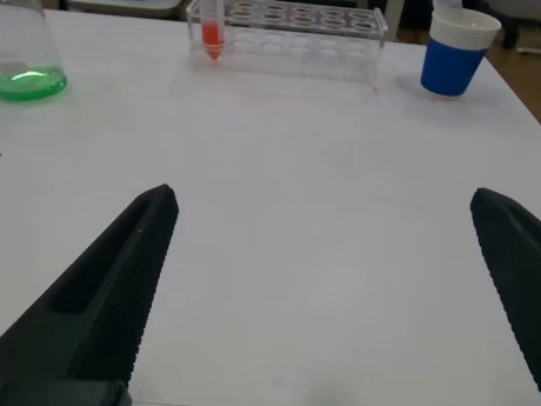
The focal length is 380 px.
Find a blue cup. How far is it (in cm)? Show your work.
Position in the image: (465, 28)
Opposite edges: (427, 47), (481, 57)
Size in pixels = √((481 − 427)² + (57 − 47)²) = 55 px
Actual size ≈ 6.2 cm
Depth = focal length × actual size / size in pixels = 380 × 6.2 / 55 = 42.8 cm
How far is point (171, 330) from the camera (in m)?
0.238
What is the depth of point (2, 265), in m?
0.260
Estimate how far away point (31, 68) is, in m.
0.389
